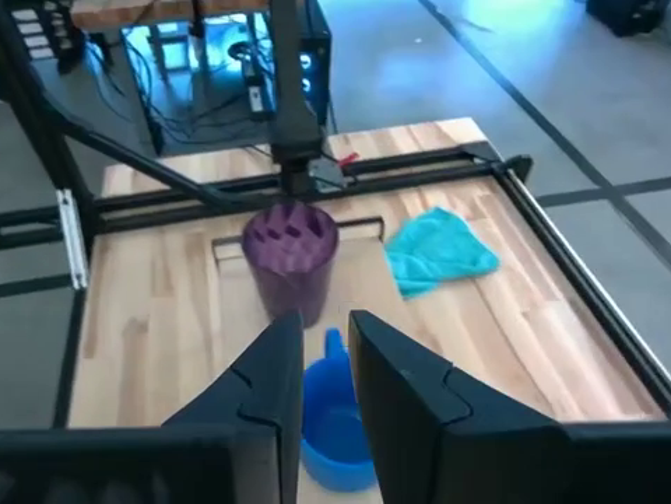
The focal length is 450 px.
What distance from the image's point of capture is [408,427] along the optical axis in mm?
74

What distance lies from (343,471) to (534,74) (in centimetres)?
319.6

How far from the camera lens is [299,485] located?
0.386 metres

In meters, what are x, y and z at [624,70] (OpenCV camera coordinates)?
(1.822, -1.149, 3.036)

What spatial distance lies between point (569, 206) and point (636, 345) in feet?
5.654

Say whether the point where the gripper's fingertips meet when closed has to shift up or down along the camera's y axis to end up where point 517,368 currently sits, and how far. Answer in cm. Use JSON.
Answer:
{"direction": "down", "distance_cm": 13.6}

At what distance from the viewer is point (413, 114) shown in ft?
8.765

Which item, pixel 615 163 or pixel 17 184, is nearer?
pixel 17 184

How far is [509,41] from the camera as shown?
3290 millimetres

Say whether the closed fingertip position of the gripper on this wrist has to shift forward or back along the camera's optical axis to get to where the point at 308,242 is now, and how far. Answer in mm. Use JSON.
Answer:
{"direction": "forward", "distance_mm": 304}

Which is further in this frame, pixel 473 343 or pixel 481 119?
pixel 481 119

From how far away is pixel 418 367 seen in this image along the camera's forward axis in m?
0.077

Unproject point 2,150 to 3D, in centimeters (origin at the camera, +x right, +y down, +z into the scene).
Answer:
(-185.9, -56.6, 234.7)

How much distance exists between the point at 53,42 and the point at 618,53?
338.0 centimetres

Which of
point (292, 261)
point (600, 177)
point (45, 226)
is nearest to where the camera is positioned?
point (292, 261)

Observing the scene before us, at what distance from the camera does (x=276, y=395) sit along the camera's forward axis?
64mm

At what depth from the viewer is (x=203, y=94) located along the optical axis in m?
2.373

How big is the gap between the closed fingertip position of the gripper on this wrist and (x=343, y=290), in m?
0.404

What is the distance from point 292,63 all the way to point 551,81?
9.211 feet

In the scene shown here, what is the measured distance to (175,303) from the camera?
66.7cm

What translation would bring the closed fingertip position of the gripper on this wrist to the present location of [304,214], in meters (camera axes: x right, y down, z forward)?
(-0.031, -0.053, 0.316)

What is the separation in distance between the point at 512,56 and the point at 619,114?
2.650ft

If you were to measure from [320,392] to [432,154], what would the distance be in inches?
24.54

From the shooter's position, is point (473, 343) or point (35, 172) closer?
point (473, 343)

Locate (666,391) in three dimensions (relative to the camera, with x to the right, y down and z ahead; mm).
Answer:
(413, 175, 606)

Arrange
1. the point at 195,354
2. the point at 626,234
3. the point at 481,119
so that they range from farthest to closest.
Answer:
the point at 481,119 > the point at 626,234 > the point at 195,354

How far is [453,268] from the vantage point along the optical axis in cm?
71.9
